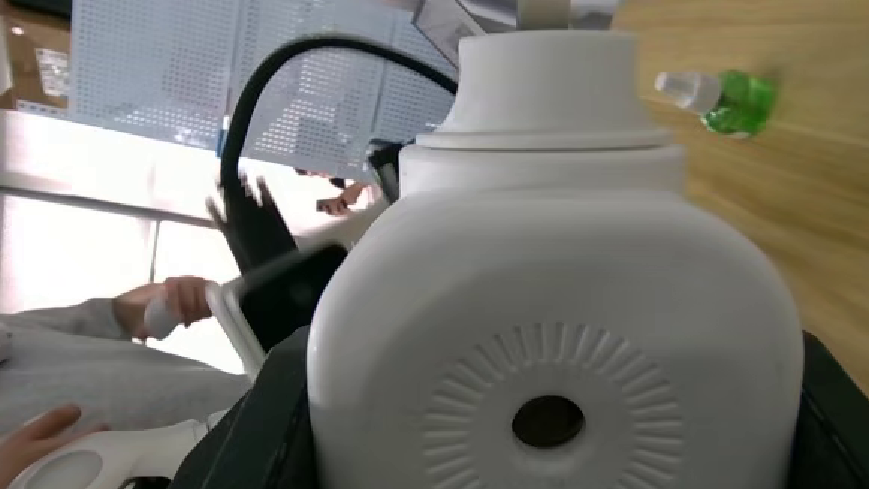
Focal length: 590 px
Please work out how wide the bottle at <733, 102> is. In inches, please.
1.5in
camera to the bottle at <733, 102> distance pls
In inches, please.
16.6in
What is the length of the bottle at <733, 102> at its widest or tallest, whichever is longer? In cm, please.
8.6cm
